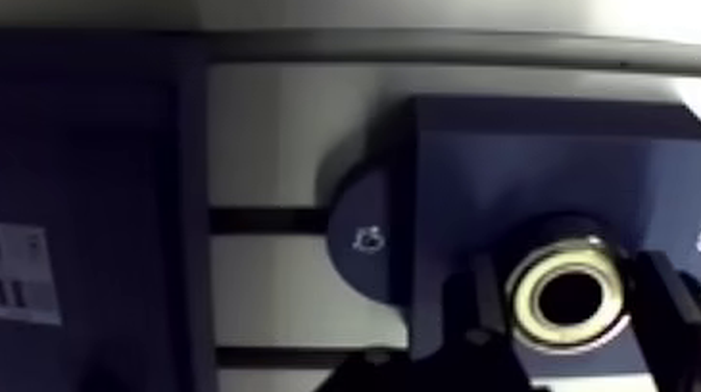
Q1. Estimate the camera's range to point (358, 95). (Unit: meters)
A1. 0.187 meters from the camera.

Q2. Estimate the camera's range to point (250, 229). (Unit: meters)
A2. 0.209 meters from the camera.

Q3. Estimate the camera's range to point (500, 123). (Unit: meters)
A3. 0.169 meters from the camera.

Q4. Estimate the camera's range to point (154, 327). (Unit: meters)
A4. 0.217 meters from the camera.

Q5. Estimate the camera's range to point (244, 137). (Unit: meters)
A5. 0.193 meters from the camera.

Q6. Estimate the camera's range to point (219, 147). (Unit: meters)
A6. 0.195 meters from the camera.

